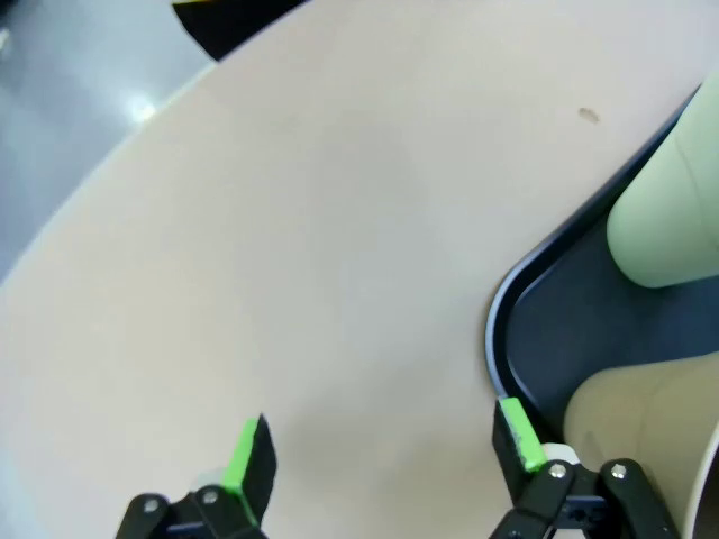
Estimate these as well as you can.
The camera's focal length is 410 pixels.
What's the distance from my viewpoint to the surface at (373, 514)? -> Depth: 22.4cm.
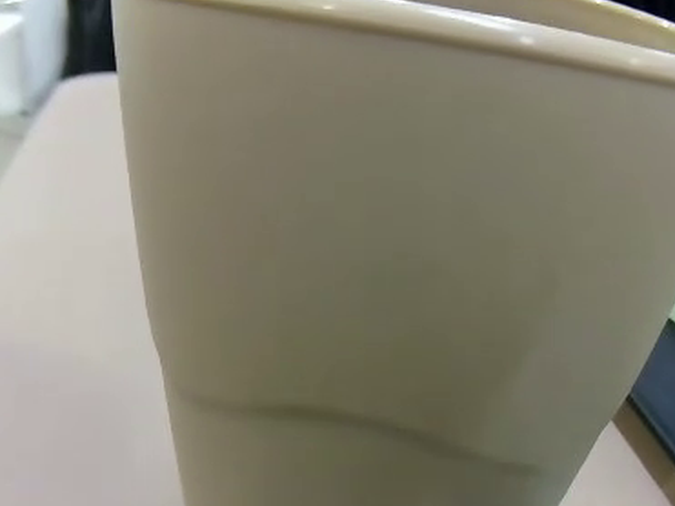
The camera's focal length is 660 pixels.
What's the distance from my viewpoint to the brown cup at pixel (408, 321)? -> Depth: 6.3cm.
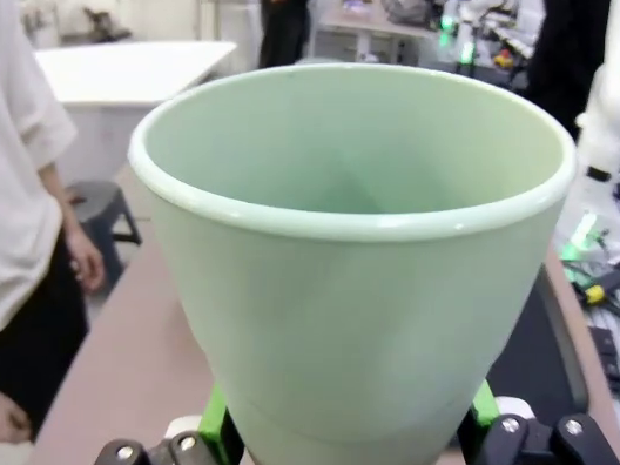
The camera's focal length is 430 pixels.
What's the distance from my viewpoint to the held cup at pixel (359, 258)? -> Depth: 4.9cm.
